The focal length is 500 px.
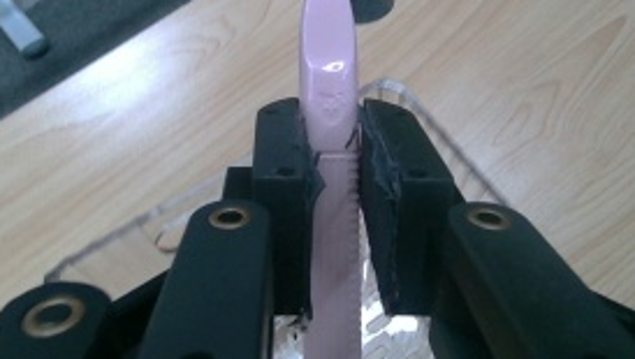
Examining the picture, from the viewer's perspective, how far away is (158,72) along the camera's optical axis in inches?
12.14

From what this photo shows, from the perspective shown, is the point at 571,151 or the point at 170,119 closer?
the point at 571,151

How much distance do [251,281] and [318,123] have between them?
4.2 cm

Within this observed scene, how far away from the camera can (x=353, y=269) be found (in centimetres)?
9.9

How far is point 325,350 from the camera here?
0.099m

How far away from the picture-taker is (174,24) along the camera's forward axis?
32.9 cm

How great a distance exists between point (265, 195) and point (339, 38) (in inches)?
1.41

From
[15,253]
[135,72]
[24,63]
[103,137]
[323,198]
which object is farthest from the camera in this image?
[24,63]

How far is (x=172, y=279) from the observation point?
0.063 metres

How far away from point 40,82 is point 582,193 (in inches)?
47.85

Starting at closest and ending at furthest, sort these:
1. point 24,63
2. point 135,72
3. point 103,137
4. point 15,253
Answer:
point 15,253
point 103,137
point 135,72
point 24,63

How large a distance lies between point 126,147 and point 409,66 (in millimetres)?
172

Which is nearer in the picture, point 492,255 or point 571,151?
point 492,255

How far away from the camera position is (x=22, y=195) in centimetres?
27.0

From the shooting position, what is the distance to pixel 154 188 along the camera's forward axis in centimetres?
26.8

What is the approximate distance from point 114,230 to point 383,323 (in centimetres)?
14.2

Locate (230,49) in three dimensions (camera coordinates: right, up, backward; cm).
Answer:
(-5.5, 8.3, -31.5)

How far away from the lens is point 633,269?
231mm

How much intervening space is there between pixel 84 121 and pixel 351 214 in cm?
24.5

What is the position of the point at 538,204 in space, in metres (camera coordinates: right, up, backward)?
(0.108, -0.012, -0.250)

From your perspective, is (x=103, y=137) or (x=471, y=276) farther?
(x=103, y=137)

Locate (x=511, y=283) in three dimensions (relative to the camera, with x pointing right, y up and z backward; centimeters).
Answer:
(2.4, -1.3, -6.5)

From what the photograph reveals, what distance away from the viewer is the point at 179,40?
1.054ft
